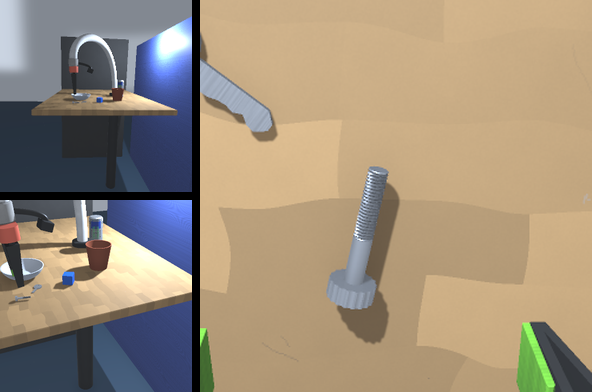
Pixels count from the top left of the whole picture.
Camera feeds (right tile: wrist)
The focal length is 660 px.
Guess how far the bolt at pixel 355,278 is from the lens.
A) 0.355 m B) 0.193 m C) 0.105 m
B)
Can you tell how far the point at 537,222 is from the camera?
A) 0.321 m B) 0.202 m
B)
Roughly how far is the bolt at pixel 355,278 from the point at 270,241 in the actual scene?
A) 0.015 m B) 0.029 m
B)
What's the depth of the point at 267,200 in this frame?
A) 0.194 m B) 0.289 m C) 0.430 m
A)
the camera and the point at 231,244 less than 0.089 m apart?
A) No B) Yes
A)
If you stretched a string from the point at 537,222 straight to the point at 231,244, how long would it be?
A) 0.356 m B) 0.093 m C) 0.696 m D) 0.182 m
B)
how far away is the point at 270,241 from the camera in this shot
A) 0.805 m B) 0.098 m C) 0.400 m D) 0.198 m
D)
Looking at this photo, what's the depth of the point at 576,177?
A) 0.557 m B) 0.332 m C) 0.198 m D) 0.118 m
C)
